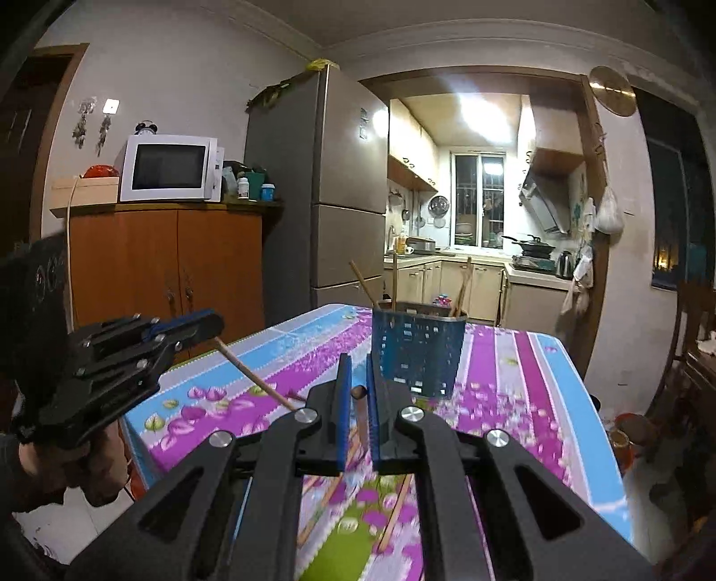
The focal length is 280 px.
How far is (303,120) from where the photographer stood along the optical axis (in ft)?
3.420

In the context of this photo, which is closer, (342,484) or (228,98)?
(342,484)

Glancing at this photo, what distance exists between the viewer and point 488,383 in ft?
1.439

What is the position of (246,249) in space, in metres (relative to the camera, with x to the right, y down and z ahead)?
(-0.460, -0.172, 1.068)

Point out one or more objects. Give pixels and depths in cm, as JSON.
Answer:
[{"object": "holder", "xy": [418, 354], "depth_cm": 39.5}]

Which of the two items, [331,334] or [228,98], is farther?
[228,98]

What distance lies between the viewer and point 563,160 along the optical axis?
1358 millimetres

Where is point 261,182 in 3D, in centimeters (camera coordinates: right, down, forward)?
(-41.1, -46.3, 106.2)

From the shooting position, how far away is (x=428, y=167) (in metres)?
2.945

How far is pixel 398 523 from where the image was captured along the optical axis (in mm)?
186

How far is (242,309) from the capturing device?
1082 millimetres

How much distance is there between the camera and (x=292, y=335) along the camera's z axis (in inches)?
26.13

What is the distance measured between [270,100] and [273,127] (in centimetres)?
18.0

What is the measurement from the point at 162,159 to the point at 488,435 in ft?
3.414

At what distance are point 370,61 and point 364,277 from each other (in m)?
1.574

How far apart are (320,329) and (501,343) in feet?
1.540

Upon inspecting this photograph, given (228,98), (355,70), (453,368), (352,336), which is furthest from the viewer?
(355,70)

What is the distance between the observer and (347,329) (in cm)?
72.0
